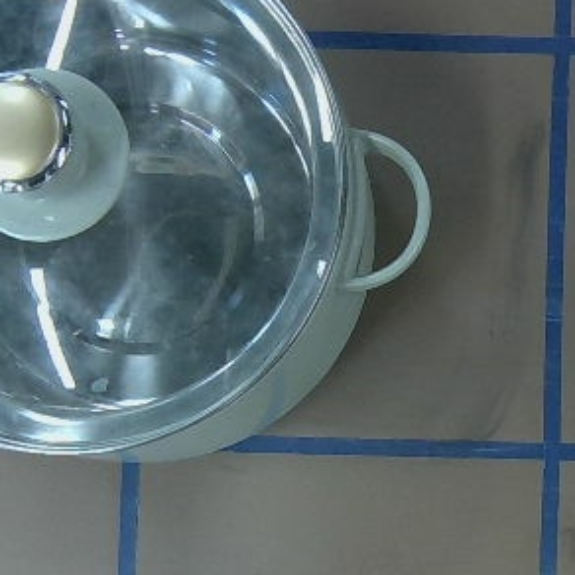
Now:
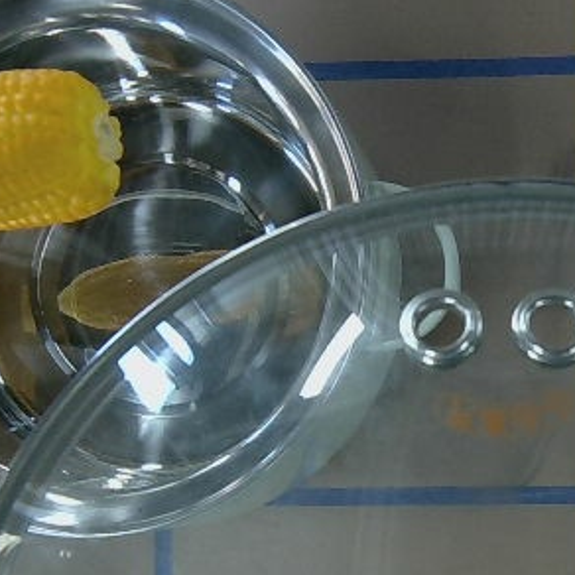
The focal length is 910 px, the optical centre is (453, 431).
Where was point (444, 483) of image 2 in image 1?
[408, 434]
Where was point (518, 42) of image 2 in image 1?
[492, 21]
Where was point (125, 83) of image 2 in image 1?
[117, 32]
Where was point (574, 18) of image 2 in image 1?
[545, 2]
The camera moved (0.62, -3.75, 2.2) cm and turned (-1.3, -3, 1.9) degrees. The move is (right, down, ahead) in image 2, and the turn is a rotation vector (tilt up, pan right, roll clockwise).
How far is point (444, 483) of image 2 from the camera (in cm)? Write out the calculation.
In image 1: (408, 434)
Lens distortion: small
With the camera's turn undone = (408, 434) rotated by (1.3, 3, -1.9) degrees = (455, 414)
Parallax in y = 414 - 483 = -69 px
Pixels from centre = 414 - 431 = -17 px
Depth = (focal length * move down - pixels from centre * move ahead) / parallax = (910 * (-3.75) - (-17) * 2.2) / (-69) = (-3412.5 - (-37.4)) / (-69) = -3375.1 / (-69) = 48.9 cm
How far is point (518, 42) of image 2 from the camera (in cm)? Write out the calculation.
In image 1: (492, 21)
Lens distortion: small
With the camera's turn undone = (492, 21) rotated by (1.3, 3, -1.9) degrees = (526, -7)
Parallax in y = -7 - 42 = -49 px
Pixels from centre = -7 - 431 = -438 px
Depth = (focal length * move down - pixels from centre * move ahead) / parallax = (910 * (-3.75) - (-438) * 2.2) / (-49) = (-3412.5 - (-963.6)) / (-49) = -2448.9 / (-49) = 50.0 cm
